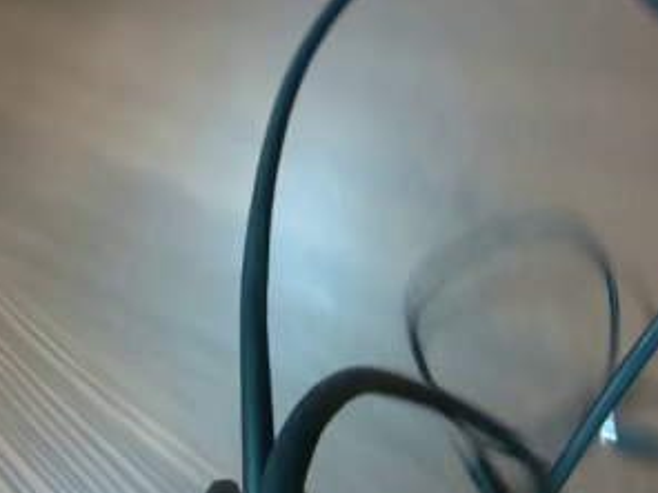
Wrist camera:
Find the distance between the surface at [434, 267] and the surface at [394, 149]. [centimetres] Round it. Number only.
8

What's the distance between the surface at [307, 161] and the surface at [581, 296], in centimetres? Round it. Number only.
18

camera to the surface at [7, 323] distance pls
[centimetres] Round it. Number only.
50

Not the pixel distance, the real one: how far is the surface at [7, 323] from the surface at [559, 229], in centimetres? Round it. Number only.
37

i need the depth for the surface at [394, 149]
[centimetres] Round it. Number only.
44

